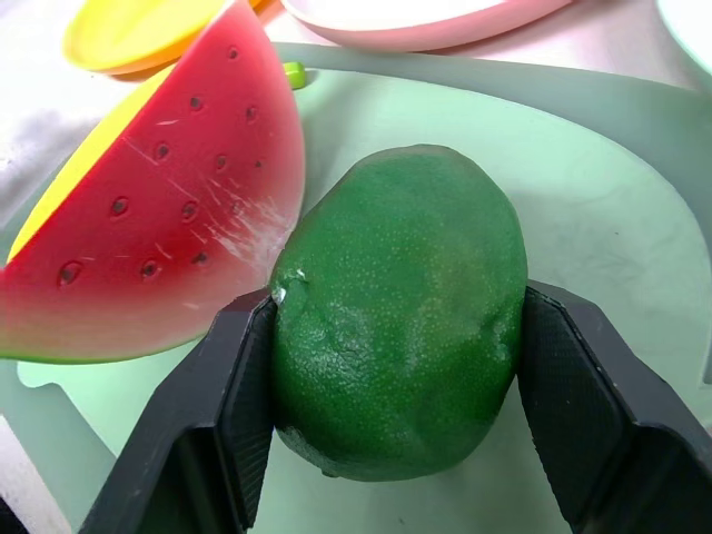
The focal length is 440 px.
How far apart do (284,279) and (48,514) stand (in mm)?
124

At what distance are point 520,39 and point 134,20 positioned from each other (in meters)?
0.309

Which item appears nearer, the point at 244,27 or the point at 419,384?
the point at 419,384

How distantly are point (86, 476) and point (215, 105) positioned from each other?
0.123 m

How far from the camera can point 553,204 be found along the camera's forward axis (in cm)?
12.1

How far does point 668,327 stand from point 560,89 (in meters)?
0.084

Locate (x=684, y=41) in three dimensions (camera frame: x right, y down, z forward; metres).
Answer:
(0.091, -0.061, 0.118)

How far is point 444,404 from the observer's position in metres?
0.074

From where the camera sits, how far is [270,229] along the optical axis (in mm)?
143

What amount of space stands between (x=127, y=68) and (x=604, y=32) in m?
0.267

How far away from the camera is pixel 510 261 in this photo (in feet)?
0.278

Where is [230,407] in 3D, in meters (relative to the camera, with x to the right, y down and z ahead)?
(-0.017, 0.020, 0.062)

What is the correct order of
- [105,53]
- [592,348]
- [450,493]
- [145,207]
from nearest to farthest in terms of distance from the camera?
[592,348] < [450,493] < [145,207] < [105,53]

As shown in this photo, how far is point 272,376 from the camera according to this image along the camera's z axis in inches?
3.17

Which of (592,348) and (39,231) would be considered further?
(39,231)

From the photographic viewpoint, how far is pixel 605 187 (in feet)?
0.386

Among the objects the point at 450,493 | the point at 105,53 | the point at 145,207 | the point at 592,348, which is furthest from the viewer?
the point at 105,53

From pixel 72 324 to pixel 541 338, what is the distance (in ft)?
0.337

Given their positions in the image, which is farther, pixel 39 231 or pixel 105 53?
pixel 105 53

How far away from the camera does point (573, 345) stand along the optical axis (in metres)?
0.069

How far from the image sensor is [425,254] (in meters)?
0.077

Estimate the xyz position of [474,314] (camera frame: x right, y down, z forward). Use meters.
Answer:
(0.022, 0.008, 0.077)

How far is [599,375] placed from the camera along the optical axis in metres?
0.064
